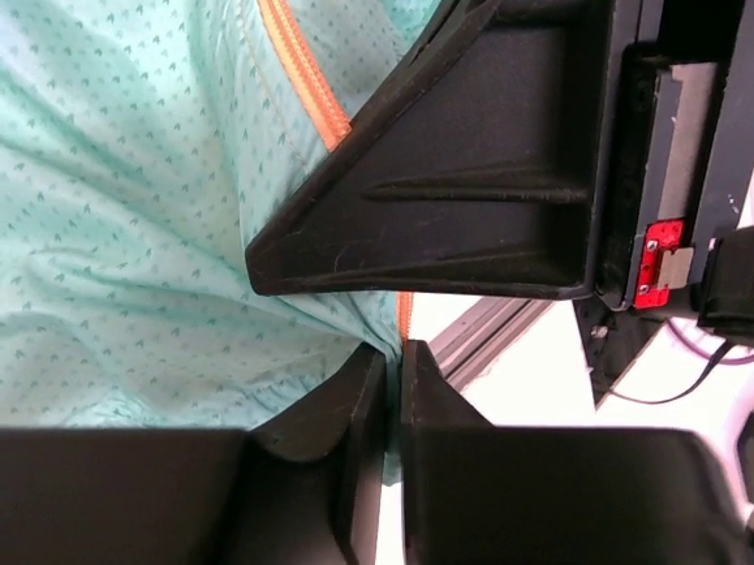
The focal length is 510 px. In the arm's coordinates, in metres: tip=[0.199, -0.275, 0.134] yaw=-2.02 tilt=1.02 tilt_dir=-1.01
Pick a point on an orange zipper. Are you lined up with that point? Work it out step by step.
Orange zipper: pixel (307, 80)
Going straight down, the gripper lands at: (258, 314)
Error right in the picture ~ -0.029 m (measured in the arm's xy plane; from this camera angle, the point appears right of the landing spot)
Error up in the picture ~ 0.068 m
Picture right, in the arm's axes = (cos(yaw), sin(yaw)) = (cos(-2.02), sin(-2.02)) = (-0.434, -0.901)
Picture up, in the arm's axes = (-sin(yaw), cos(yaw)) = (0.901, -0.434)
Move = error right * picture right + error up * picture up = -0.029 * (-0.434, -0.901) + 0.068 * (0.901, -0.434) = (0.074, -0.003) m
Target = tip + move = (0.199, -0.275) + (0.074, -0.003) = (0.273, -0.278) m
Distance to move = sqrt(0.074**2 + (-0.003)**2) = 0.074 m
Lined up (within 0.02 m)? 0.074 >= 0.02, so no
